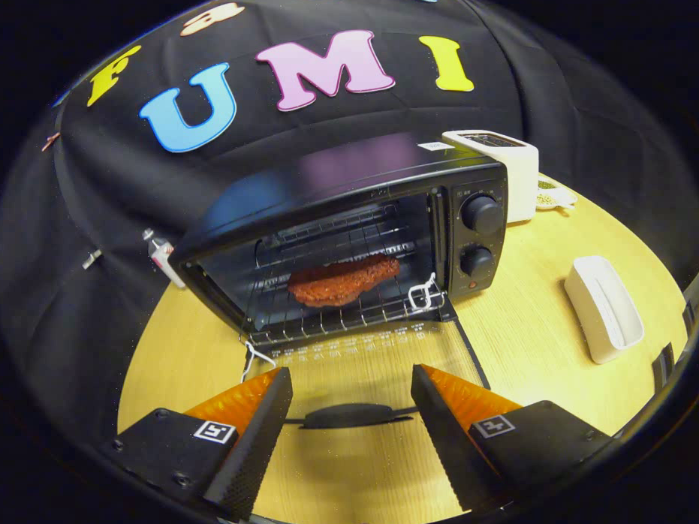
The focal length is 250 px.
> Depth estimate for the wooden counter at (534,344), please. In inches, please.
I'd estimate 8.0 in.
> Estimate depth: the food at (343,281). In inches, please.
The food at (343,281) sits about 10.2 in away.
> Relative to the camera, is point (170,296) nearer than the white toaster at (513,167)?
No.
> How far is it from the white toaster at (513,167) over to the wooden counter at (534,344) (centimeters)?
Straight line: 28.2 cm.
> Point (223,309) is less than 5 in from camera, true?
No.
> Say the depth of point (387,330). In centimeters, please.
I'd say 28.3 cm.
